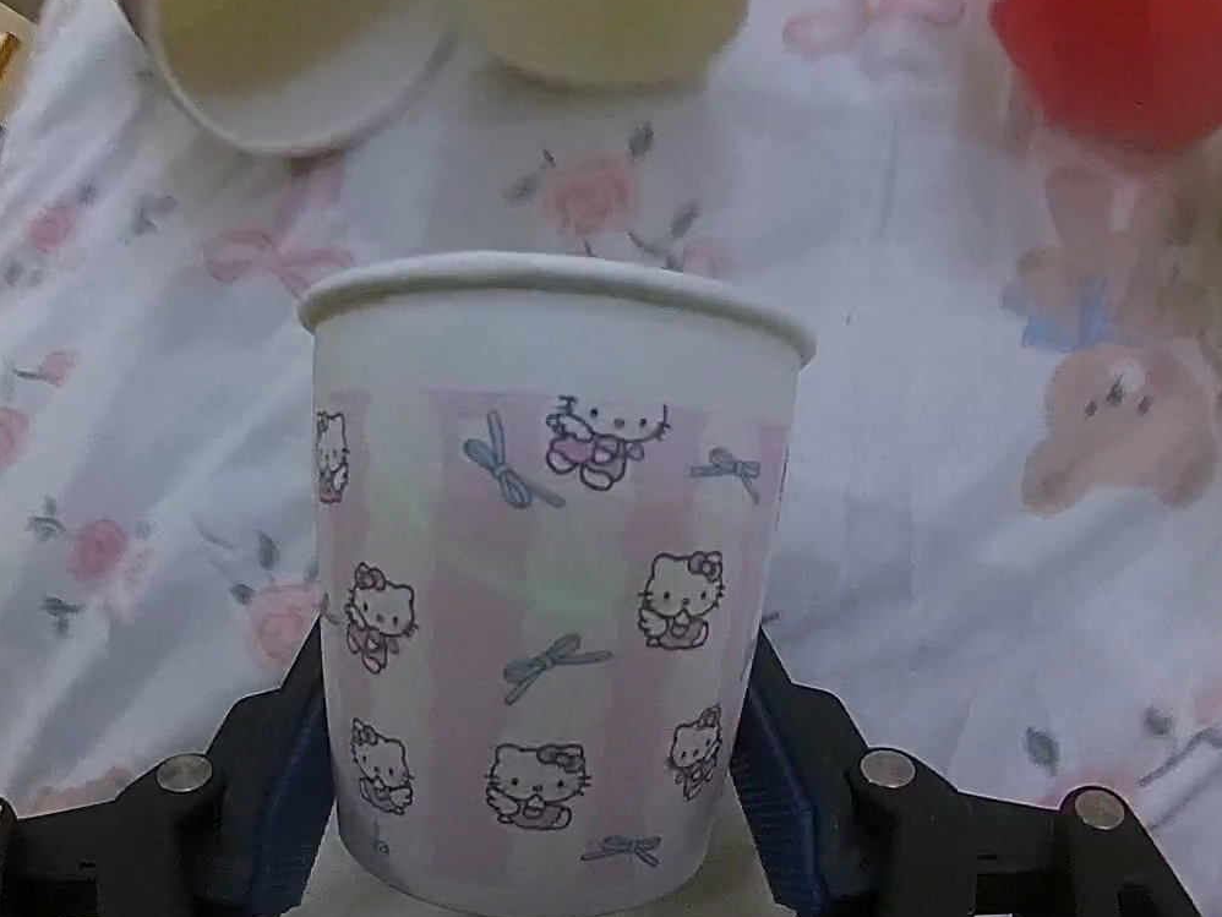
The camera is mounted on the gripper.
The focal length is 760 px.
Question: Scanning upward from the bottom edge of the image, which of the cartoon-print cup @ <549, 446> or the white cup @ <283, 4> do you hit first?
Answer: the cartoon-print cup

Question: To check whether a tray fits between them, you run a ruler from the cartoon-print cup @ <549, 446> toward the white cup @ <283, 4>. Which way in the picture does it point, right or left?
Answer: left

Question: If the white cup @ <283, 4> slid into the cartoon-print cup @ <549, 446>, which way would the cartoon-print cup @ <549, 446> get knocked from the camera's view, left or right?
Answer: right

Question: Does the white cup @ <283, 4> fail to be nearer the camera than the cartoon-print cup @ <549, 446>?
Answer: yes

